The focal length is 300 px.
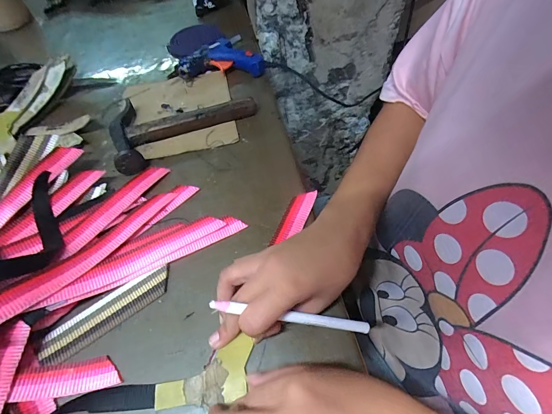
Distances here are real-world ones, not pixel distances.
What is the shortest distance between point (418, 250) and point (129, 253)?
274mm

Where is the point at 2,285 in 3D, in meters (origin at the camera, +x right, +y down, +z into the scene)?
(-0.226, 0.065, 0.248)

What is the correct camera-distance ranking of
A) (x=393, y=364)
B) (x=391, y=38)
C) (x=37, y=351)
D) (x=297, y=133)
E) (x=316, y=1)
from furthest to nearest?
(x=297, y=133), (x=391, y=38), (x=316, y=1), (x=393, y=364), (x=37, y=351)

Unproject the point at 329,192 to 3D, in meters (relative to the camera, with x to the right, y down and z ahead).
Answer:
(0.141, -0.039, 0.792)

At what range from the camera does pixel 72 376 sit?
247 mm

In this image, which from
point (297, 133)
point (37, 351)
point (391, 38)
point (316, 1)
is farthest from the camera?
point (297, 133)

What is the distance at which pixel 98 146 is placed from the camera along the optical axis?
0.404 m

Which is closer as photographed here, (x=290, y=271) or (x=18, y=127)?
(x=290, y=271)

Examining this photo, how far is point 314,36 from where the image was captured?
447 millimetres

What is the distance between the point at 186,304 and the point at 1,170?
258 millimetres

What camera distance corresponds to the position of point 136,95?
1.473ft

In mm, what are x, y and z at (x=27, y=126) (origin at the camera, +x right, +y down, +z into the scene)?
(-349, -113, 422)

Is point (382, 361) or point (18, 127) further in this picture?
point (18, 127)

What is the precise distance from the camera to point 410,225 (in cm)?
25.0

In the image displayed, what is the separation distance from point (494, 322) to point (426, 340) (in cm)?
9.1

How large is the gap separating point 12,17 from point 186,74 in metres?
0.475

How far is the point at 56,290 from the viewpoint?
0.878 ft

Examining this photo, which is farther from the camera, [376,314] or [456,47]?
[376,314]

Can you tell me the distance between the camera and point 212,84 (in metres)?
0.457

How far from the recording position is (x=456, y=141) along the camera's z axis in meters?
0.204

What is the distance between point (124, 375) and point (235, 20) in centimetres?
64.0

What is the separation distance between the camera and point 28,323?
9.97 inches

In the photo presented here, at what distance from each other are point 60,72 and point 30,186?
207 mm
